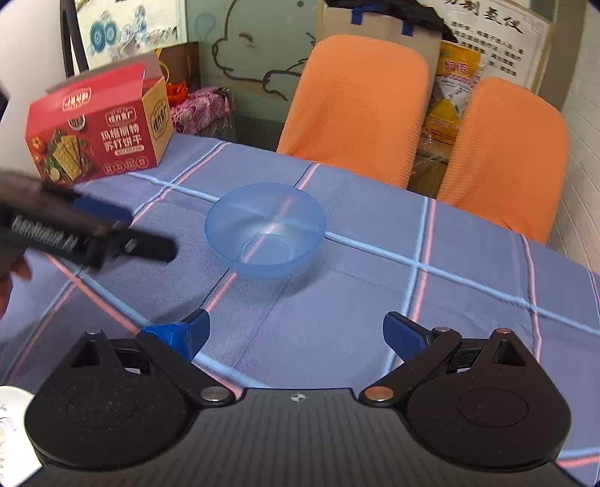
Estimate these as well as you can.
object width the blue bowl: 99 millimeters
